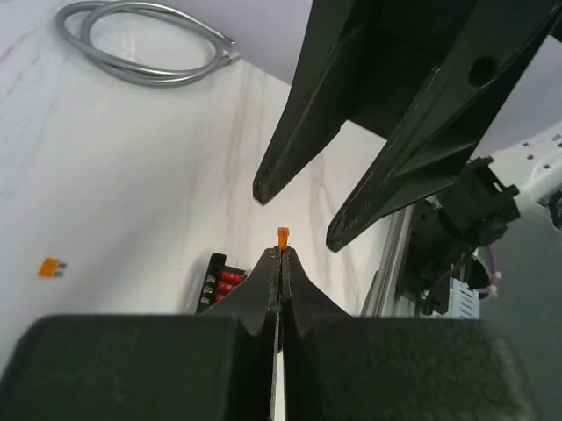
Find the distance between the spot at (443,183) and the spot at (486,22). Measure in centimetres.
around 7.3 centimetres
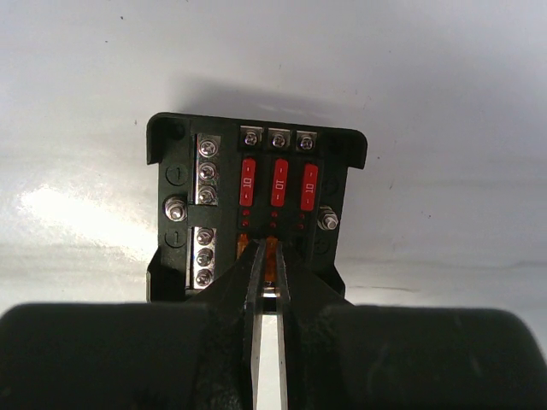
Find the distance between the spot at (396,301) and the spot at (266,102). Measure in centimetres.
around 13.4 centimetres
